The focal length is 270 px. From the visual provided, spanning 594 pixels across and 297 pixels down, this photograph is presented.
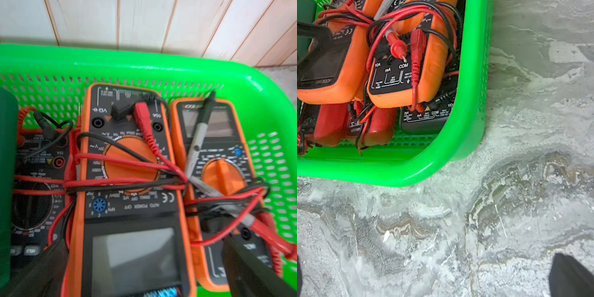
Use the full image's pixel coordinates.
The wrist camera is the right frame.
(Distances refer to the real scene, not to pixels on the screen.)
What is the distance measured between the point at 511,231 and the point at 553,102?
111 millimetres

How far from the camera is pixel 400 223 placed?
311 millimetres

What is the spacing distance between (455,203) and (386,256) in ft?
0.340

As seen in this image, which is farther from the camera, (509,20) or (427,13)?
(509,20)

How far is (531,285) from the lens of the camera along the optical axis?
227 millimetres

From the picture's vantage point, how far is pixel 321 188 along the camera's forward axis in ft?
1.343

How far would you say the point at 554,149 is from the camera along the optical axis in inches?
9.31

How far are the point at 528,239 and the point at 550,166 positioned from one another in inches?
2.30

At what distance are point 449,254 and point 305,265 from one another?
24.0 centimetres

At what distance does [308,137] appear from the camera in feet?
1.091

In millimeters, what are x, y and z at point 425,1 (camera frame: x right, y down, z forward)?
(-17, -119, 222)

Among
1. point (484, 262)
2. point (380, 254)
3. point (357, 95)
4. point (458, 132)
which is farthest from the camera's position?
point (380, 254)

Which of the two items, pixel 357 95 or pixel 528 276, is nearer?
pixel 528 276

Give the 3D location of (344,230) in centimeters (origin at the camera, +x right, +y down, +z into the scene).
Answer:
(-13.3, 9.8, 35.9)

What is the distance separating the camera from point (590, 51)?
9.26 inches

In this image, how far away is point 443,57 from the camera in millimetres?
231

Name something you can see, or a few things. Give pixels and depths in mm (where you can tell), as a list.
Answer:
- basket (349, 169): 223 mm
- orange multimeter (340, 47)

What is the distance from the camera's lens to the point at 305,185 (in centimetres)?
43.6
